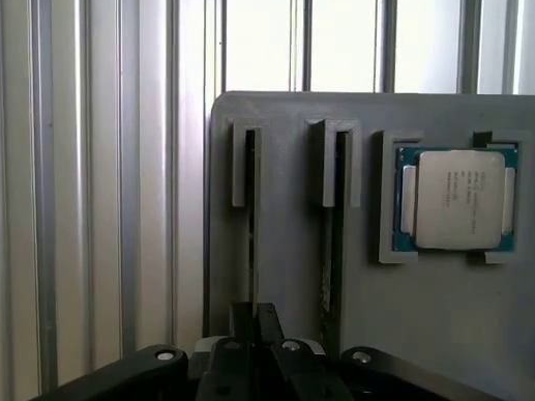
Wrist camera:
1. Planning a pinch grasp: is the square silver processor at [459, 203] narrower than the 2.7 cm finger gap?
nope
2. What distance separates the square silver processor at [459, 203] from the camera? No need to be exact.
About 17 cm.
